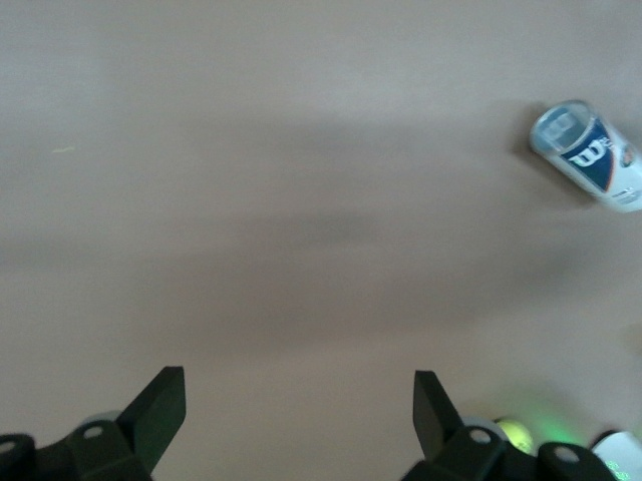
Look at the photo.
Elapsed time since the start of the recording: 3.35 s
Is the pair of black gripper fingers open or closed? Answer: Open
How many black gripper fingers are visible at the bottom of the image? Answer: Two
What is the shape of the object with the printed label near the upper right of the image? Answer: Cylindrical
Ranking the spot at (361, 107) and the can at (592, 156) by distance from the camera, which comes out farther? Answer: the can at (592, 156)
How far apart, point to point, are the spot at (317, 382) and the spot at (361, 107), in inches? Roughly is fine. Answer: 14 inches
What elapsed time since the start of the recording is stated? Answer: The stated elapsed time is 3.35 s.
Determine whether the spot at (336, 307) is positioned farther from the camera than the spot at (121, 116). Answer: yep
